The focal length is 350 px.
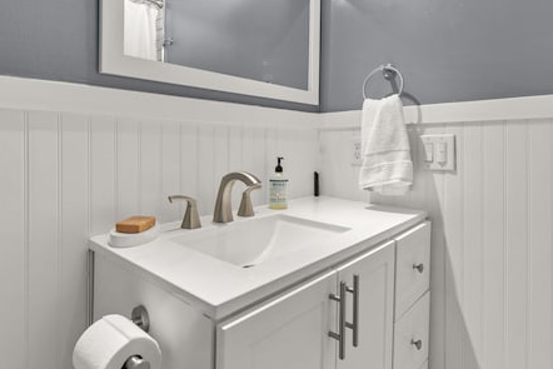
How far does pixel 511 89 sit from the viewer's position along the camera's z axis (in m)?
1.03

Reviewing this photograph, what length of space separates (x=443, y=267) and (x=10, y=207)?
1.21m

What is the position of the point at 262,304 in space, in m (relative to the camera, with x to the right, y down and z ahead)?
(-0.02, 0.19, 0.57)

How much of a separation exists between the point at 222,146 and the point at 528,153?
36.2 inches

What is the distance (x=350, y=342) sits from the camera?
2.51 ft

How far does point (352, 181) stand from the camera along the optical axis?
1.40m

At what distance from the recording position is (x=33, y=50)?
0.77 metres

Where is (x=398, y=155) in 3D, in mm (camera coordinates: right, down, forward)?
(411, -97, 1160)

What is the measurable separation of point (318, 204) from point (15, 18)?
997 mm

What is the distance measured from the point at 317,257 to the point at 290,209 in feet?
1.77

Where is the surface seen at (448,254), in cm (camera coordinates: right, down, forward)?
(58, 23, 116)

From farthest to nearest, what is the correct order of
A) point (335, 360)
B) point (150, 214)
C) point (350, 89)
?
point (350, 89)
point (150, 214)
point (335, 360)

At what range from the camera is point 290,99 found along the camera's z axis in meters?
1.35

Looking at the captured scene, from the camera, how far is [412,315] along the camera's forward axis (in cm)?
105

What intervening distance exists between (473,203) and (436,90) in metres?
0.40

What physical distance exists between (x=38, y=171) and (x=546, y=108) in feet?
4.26

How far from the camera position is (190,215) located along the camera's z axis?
943 mm

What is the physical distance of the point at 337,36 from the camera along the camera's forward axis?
56.3 inches

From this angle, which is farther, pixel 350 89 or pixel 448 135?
pixel 350 89

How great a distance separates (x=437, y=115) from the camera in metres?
1.16

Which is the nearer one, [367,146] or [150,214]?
[150,214]

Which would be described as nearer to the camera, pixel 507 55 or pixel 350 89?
pixel 507 55

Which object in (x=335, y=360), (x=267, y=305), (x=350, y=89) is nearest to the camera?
(x=267, y=305)
